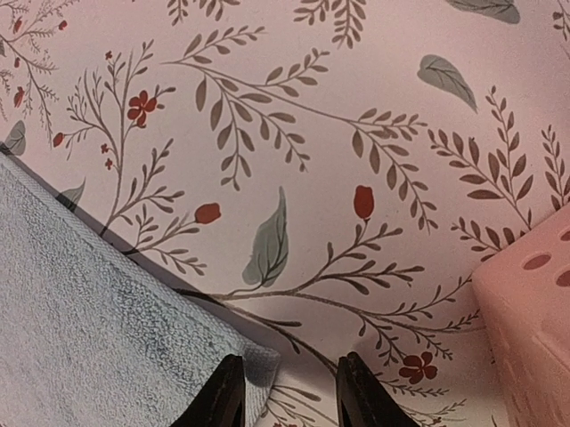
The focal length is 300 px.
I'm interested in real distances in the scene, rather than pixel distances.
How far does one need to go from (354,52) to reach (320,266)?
2.68 inches

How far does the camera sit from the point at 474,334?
0.285 ft

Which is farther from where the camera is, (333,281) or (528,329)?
(333,281)

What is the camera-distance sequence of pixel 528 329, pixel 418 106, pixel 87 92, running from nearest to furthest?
pixel 528 329, pixel 418 106, pixel 87 92

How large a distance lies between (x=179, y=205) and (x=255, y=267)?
3.3cm

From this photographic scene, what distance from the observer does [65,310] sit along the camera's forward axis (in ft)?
0.39

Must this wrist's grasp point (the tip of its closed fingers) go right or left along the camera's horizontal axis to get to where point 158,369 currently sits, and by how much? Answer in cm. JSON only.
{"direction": "left", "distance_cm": 5.6}

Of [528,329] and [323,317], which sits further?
[323,317]

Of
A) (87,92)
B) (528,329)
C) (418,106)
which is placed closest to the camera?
(528,329)

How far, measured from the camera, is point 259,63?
90 millimetres

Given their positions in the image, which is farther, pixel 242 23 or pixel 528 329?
pixel 242 23

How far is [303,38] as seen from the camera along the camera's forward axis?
0.09 meters

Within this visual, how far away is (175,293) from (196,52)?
0.09 metres

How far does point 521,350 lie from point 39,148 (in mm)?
205

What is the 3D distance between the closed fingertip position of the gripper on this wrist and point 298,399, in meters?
0.02

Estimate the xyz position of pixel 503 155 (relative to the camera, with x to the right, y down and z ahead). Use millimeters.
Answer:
(70, -18, 79)

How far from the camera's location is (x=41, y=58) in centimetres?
10.7

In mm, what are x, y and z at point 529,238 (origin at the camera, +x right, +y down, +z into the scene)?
(80, 9, 78)

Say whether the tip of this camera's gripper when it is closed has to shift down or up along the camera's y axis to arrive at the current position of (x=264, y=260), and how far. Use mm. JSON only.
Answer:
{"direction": "up", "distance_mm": 37}

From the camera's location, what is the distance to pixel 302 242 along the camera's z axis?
9.4cm

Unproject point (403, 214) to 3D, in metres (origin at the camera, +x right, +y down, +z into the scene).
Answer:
(0.035, 0.001, 0.087)

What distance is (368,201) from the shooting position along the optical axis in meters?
0.09

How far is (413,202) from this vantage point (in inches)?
3.40

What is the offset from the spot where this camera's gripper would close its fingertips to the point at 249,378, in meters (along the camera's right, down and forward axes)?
(-0.015, 0.011, 0.009)

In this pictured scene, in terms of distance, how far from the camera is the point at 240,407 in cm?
9.1

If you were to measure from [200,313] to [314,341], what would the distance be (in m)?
0.04

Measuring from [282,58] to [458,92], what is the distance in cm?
5.7
